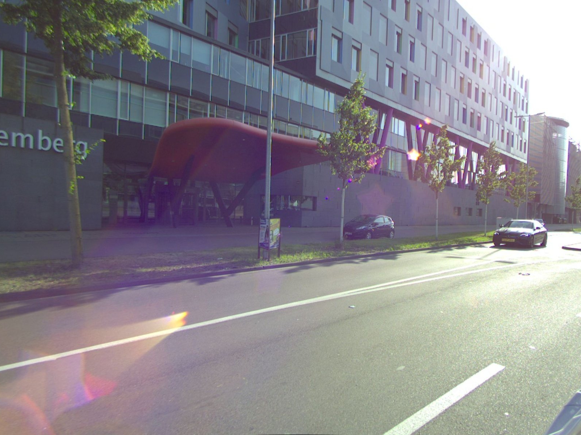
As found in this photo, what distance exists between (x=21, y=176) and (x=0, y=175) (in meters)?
0.74

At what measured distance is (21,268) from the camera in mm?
7954

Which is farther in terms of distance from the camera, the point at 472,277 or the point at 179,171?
the point at 179,171

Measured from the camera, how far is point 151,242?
1420 centimetres

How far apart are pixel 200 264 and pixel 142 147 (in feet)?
46.7

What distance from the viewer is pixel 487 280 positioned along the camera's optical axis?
8275mm

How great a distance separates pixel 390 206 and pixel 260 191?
14820 mm

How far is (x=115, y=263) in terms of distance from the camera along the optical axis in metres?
8.85

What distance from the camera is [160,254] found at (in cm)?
1098

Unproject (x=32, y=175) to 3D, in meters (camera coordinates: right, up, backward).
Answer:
(-11.51, 1.80, -16.36)

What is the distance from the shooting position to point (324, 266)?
991 centimetres

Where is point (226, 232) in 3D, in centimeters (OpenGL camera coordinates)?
(-338, -77, -1911)

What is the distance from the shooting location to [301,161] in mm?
24683

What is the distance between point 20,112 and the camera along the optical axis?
1697 cm

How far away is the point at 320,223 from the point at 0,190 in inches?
800

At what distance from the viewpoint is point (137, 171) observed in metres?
23.7

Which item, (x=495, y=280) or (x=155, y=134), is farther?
(x=155, y=134)

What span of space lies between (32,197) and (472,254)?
18.8 metres

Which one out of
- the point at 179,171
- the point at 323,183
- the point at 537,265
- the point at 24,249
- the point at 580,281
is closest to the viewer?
the point at 580,281

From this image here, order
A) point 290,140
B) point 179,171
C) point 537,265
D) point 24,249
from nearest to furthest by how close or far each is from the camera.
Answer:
point 537,265
point 24,249
point 290,140
point 179,171

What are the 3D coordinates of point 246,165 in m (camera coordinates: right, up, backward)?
(-2.86, 3.24, -23.23)

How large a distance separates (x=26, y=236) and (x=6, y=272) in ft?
26.1

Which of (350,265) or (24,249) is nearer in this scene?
(350,265)
